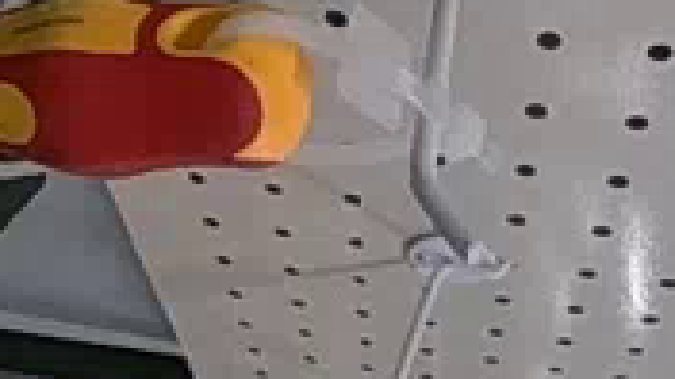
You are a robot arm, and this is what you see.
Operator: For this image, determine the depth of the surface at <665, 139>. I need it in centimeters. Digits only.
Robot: 23.9
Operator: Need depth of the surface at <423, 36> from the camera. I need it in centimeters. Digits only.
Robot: 22.5
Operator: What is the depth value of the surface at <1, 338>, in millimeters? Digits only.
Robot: 562
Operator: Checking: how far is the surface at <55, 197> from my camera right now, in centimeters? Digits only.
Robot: 40.7
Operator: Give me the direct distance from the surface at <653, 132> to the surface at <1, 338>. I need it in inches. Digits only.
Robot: 18.2
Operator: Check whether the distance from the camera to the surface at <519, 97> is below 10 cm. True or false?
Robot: false
